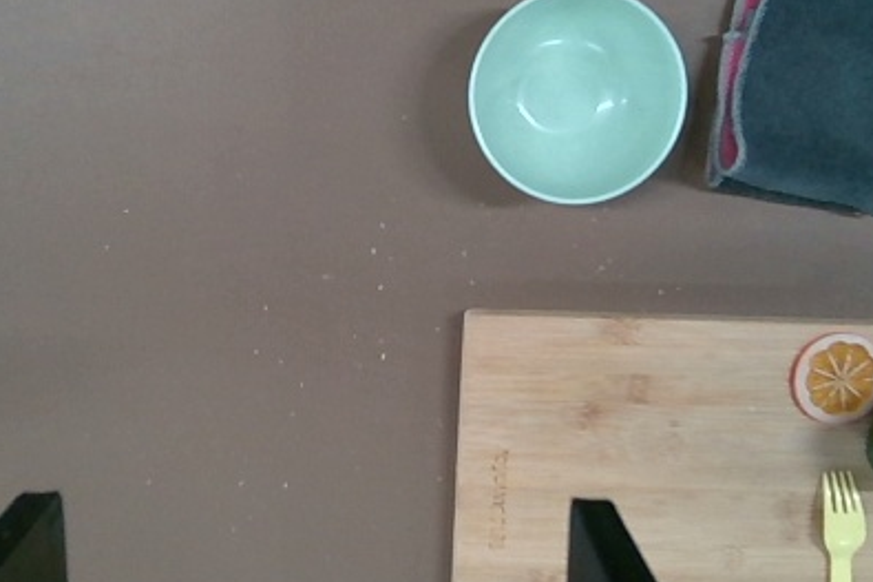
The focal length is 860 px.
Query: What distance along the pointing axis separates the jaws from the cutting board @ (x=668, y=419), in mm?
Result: 358
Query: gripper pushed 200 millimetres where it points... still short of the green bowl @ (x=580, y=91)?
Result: Yes
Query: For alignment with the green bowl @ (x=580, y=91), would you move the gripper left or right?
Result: right
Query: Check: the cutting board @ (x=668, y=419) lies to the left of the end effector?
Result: No
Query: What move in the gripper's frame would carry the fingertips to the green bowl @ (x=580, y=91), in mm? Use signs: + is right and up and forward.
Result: (132, 87, 355)
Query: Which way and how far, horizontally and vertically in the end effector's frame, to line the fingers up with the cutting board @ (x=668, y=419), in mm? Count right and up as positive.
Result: (194, -115)
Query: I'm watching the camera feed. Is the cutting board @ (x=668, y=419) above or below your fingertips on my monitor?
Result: Above
